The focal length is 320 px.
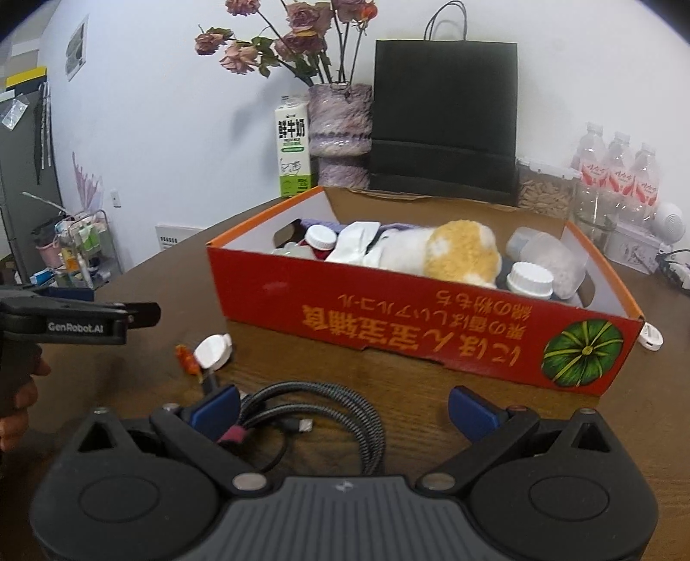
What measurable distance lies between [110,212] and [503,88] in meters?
1.77

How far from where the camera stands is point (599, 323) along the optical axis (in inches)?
5.91

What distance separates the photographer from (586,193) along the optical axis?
1.277 feet

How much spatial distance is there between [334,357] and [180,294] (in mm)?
204

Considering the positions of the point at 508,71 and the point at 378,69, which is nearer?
the point at 508,71

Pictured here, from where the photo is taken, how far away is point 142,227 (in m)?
1.20

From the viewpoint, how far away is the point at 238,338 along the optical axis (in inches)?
10.03

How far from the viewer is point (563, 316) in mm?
159

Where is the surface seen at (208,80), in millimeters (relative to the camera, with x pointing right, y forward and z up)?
(-405, 697, 680)

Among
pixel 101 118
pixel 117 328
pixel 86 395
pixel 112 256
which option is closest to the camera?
pixel 117 328

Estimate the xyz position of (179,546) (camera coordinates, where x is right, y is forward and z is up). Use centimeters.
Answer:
(-2.6, 3.5, -3.6)

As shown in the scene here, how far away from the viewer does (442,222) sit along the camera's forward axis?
1.235 ft

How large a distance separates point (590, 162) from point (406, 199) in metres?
0.37

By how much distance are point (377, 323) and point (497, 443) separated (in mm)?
148

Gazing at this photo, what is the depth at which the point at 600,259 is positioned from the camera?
0.710 ft

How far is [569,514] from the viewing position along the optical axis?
0.04 m

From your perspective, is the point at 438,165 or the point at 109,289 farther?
the point at 438,165
